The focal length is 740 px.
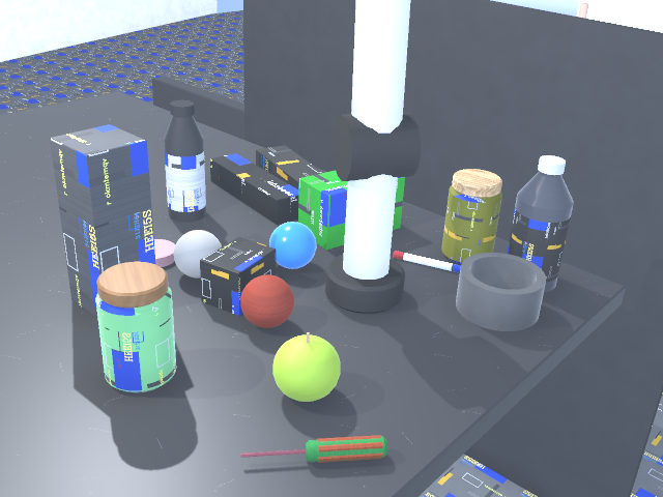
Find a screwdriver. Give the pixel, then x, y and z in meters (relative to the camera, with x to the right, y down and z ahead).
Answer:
[337,449], at (0.005, 0.168, 0.622)

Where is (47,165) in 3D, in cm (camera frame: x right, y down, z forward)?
(-44.0, -12.9, 118.0)

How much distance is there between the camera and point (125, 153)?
2.446 ft

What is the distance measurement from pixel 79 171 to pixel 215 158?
41.4 cm

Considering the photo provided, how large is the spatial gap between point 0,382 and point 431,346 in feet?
1.381

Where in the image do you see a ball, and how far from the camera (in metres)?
[293,244], 0.888 metres

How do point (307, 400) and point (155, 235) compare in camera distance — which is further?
point (155, 235)

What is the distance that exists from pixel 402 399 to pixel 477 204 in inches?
11.81

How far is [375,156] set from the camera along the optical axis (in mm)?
758

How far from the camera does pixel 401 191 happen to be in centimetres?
101.0

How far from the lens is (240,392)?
0.708m

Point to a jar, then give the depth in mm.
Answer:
(136, 326), 663 mm

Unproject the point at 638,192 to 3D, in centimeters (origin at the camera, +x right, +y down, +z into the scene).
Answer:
(51.7, -9.5, 122.7)

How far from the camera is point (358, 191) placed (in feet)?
2.599

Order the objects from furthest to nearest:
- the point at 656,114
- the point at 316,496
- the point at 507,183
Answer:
1. the point at 507,183
2. the point at 656,114
3. the point at 316,496

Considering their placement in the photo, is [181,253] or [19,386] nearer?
[19,386]

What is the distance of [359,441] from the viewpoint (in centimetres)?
62.8

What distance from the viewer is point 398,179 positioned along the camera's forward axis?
997 mm

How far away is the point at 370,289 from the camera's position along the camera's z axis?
82.3 cm

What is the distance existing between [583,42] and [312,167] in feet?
1.643
